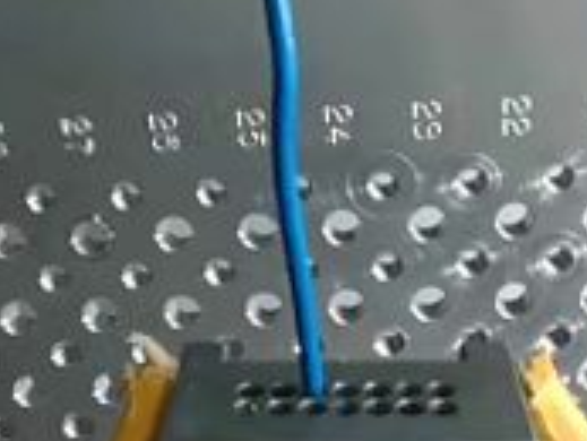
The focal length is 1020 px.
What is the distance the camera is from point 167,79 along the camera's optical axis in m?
0.230

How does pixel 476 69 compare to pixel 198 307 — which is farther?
pixel 198 307

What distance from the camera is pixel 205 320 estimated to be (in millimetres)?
248

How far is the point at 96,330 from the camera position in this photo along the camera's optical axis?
0.822ft

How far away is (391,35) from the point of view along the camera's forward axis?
0.224 meters

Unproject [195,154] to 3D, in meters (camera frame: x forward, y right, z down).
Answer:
(0.235, -0.023, -0.015)

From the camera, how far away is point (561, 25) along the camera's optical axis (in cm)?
22.1

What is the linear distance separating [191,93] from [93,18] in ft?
0.087

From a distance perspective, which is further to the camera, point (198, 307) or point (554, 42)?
point (198, 307)

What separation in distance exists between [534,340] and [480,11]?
3.14 inches

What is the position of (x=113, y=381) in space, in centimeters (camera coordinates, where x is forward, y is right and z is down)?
(25.5, -4.5, 4.0)

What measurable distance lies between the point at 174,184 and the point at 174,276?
0.074 ft

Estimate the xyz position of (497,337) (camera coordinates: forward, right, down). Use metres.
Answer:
(0.244, 0.049, 0.028)

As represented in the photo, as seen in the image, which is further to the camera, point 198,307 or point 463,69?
point 198,307

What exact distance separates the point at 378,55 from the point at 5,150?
88 mm

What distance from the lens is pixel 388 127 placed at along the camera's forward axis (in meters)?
0.230

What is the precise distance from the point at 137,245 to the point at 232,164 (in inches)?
1.21

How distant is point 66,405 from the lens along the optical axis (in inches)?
10.12

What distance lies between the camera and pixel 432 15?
0.730 feet

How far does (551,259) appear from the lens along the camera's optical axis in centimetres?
24.0
